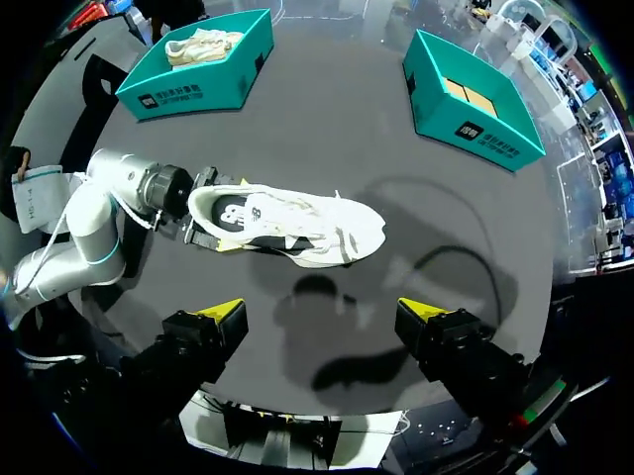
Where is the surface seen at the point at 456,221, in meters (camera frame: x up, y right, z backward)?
(0.015, 0.285, -0.369)

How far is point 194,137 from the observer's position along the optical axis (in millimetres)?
381

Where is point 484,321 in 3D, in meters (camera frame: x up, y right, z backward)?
(-0.212, 0.380, -0.333)

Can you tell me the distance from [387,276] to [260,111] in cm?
42.5

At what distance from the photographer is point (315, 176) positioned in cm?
37.3

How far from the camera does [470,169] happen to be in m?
0.394

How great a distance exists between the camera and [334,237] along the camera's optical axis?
28.2cm

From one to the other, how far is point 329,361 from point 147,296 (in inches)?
15.46

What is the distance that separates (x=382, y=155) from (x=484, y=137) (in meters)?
0.259

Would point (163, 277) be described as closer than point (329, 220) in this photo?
No

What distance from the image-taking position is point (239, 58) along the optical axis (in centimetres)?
30.1

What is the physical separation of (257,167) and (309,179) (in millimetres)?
103

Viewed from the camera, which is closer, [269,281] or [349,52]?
[269,281]

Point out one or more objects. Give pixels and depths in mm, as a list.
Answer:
- empty shoebox (475, 99): 439 mm

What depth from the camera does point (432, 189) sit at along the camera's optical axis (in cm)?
37.9

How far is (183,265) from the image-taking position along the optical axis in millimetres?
333

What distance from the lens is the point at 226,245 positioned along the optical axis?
0.300 meters
